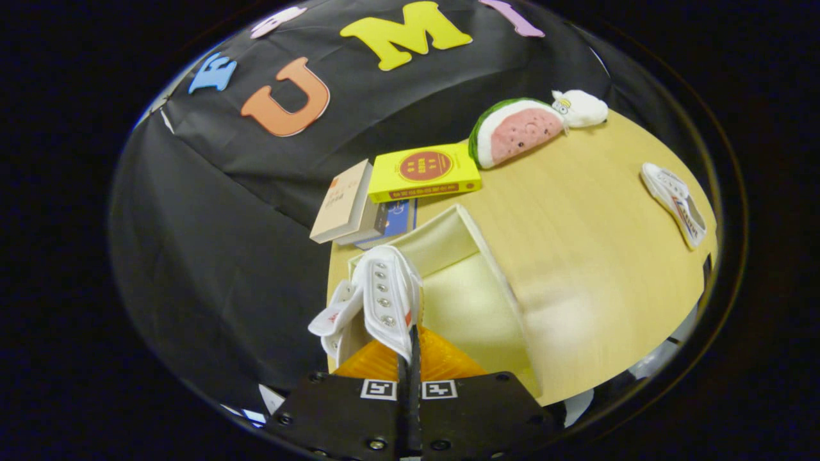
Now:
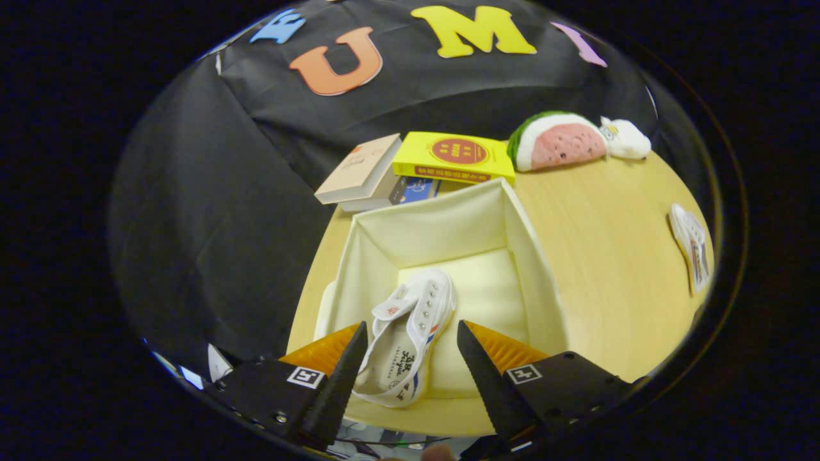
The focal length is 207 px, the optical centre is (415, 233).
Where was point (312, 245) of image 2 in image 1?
[322, 276]
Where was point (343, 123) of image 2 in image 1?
[313, 159]
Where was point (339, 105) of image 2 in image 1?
[304, 142]
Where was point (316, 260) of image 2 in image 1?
[331, 292]
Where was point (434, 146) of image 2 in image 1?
[401, 166]
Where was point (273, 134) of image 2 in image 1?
[251, 184]
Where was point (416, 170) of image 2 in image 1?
[391, 195]
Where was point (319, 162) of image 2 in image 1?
[304, 200]
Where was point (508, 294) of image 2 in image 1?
[497, 290]
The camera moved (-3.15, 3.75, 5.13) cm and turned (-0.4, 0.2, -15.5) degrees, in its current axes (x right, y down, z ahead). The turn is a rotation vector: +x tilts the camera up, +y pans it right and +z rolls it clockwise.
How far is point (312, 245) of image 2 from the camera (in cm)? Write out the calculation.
Match in image 1: (322, 276)
Lens distortion: too large to triangulate
Estimated depth: about 80.3 cm
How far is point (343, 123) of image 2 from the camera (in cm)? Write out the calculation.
Match in image 1: (313, 159)
Lens distortion: too large to triangulate
Estimated depth: about 61.3 cm
